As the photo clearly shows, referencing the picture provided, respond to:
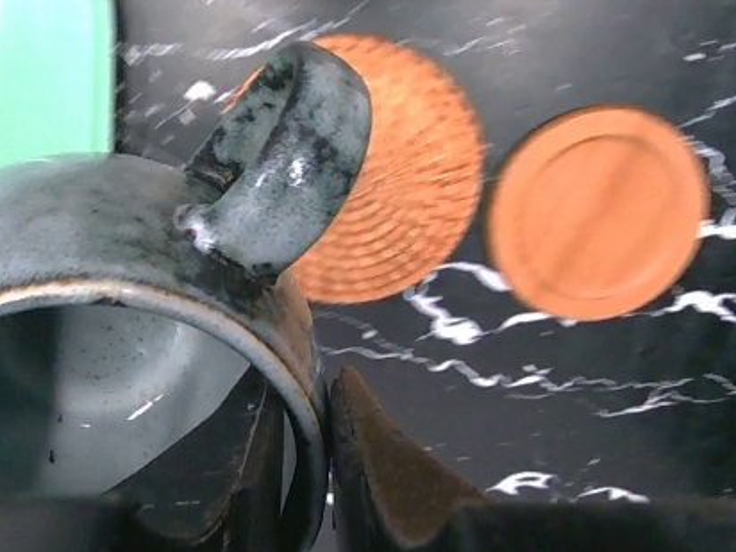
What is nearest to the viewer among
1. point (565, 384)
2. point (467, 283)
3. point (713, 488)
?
point (467, 283)

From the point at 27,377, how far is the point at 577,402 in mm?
250

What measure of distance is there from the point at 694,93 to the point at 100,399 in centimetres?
25.3

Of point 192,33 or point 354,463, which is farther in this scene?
point 192,33

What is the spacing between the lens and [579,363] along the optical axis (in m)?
0.322

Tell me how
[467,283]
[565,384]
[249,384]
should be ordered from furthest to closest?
[565,384] → [467,283] → [249,384]

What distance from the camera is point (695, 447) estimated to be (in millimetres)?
344

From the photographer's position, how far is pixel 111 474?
6.28 inches

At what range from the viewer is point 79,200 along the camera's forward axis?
108 millimetres

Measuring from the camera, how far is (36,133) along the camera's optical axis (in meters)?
0.263

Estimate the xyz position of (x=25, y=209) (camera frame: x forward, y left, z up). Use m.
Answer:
(0.105, 0.053, 0.010)

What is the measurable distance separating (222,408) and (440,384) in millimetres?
216

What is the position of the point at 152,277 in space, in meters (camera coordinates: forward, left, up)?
(0.101, 0.032, 0.000)

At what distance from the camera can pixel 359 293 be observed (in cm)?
29.6

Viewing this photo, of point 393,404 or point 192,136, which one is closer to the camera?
point 192,136

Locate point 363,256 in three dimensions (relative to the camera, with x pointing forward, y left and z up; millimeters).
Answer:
(290, 2, 8)

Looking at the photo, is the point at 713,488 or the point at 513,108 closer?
the point at 513,108

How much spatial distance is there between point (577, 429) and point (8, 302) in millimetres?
291

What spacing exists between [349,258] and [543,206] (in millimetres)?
82

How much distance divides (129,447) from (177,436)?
12mm

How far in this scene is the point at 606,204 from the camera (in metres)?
0.293

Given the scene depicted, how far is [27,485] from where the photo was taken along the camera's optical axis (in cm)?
14.9

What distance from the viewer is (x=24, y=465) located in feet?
0.489
